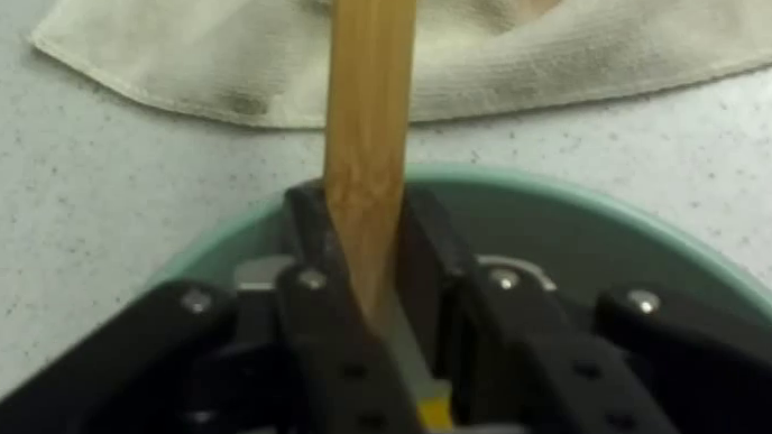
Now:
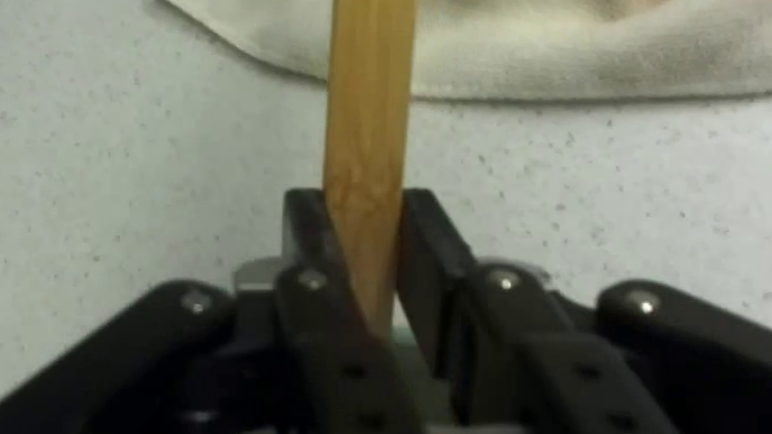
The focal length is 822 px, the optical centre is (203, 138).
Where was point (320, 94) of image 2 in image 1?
[214, 136]
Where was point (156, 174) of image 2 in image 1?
[46, 239]
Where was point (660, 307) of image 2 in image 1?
on the gripper
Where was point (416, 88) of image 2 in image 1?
[314, 119]
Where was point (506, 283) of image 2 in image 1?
on the gripper
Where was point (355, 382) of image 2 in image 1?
on the gripper
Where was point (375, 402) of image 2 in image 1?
on the gripper
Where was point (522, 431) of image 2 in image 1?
on the gripper
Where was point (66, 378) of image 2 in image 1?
on the gripper
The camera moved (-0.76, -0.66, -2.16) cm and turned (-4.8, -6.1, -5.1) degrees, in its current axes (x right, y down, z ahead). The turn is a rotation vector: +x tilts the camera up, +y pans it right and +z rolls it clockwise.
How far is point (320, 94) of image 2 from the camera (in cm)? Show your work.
Match in image 1: (214, 136)
Lens distortion: small
With the camera's turn undone = (214, 136) rotated by (4.8, 6.1, 5.1) degrees = (305, 72)
Shift in y = 72 - 94 = -22 px
Pixels from centre = 72 - 138 = -66 px
Depth = (focal length * move down - pixels from centre * move ahead) / shift = (822 * (-0.66) - (-66) * (-2.16)) / (-22) = (-542.52 - 142.56) / (-22) = -685.08 / (-22) = 31.1 cm
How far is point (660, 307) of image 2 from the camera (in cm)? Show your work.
Match in image 1: it moves with the camera, so can't triangulate
Depth ~ 11.7 cm
